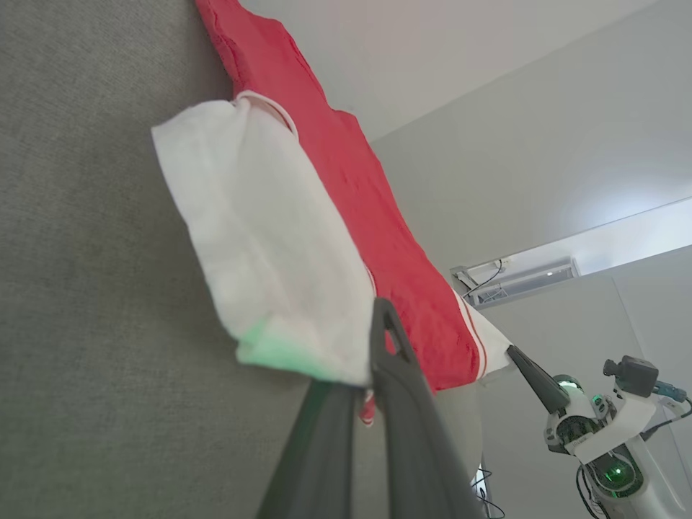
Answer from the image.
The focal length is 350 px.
Question: Taking depth into account, what's the distance between the spot at pixel (260, 378) and the spot at pixel (117, 360)?
Answer: Approx. 0.084 meters

Question: Is the camera closer to the spot at pixel (19, 166) than to the spot at pixel (123, 116)? True or false?
Answer: True

Question: Kindly provide the distance between the spot at pixel (100, 406) and the spot at pixel (19, 166).
Answer: Approx. 0.105 meters

Question: camera to the spot at pixel (102, 31) distance pls
Answer: Approx. 0.195 meters

Question: Who's closer to the camera, the spot at pixel (260, 378) or the spot at pixel (117, 360)?
Answer: The spot at pixel (117, 360)

Question: Camera distance of the spot at pixel (100, 406)?
Answer: Approx. 0.155 meters

Question: How far is it from the spot at pixel (53, 38) over to the spot at pixel (102, 31)?
Answer: Approx. 0.031 meters

Question: distance camera the spot at pixel (53, 38)
Answer: Approx. 0.171 meters

